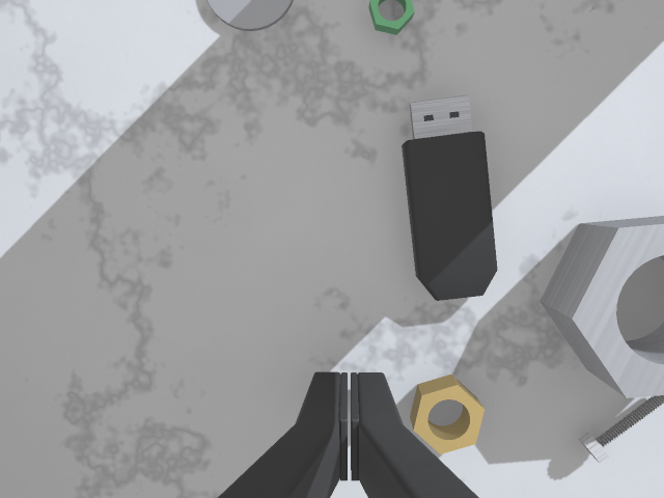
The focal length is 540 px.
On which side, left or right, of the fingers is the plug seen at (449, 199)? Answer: For the plug seen at (449, 199), it's right.
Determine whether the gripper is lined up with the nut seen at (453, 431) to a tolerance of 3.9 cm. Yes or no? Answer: yes
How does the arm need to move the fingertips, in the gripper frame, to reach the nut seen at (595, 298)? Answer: About 5.4 cm right, 2.9 cm up and 1.5 cm back.
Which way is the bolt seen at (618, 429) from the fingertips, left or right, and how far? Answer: 6.9 cm right or so.
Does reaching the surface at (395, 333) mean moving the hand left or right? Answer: Looks like right.
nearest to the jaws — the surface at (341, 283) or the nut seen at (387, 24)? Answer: It's the surface at (341, 283) that's closer.
